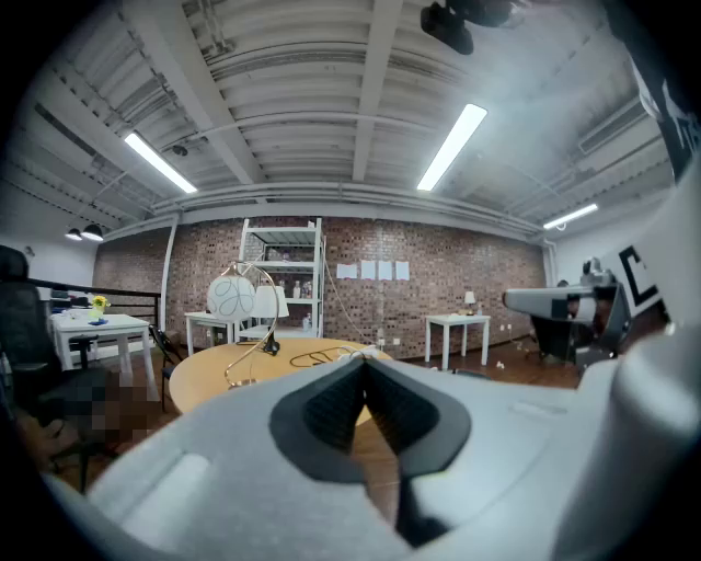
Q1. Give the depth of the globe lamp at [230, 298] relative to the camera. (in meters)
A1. approximately 0.342 m

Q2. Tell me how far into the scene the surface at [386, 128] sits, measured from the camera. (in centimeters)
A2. approximately 136.6 cm

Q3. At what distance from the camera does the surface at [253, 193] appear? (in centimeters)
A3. approximately 192.8 cm

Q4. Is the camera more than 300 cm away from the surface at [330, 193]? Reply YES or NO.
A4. NO

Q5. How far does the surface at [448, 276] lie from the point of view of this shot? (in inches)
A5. approximately 96.2 in

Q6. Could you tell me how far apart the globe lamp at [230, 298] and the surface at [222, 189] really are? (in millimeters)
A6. approximately 2431 mm

